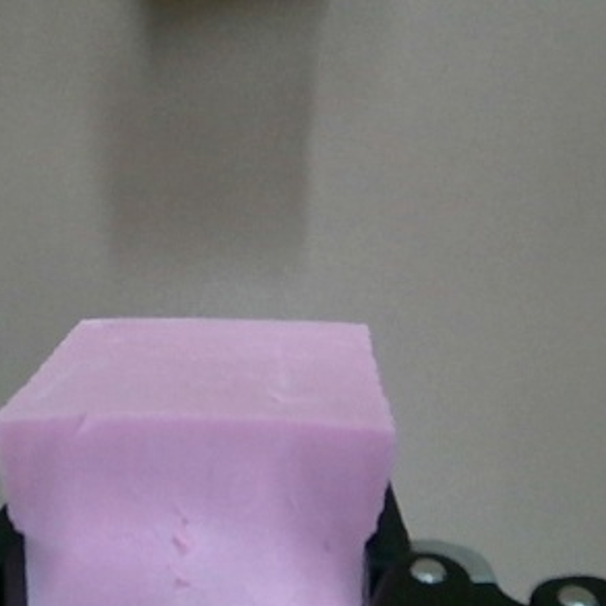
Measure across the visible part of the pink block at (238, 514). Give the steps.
Actual size: about 5.8 cm
Edge pixels: (11, 514), (377, 514)
Size in pixels = 377 - 11 = 366 px
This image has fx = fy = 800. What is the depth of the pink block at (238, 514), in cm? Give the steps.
Depth = focal length * actual size / size in pixels = 800 * 5.8 / 366 = 12.7 cm
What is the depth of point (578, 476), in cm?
30.0
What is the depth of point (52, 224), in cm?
27.3
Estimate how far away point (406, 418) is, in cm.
29.3
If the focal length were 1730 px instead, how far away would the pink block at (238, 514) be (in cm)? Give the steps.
Depth = focal length * actual size / size in pixels = 1730 * 5.8 / 366 = 27.4 cm
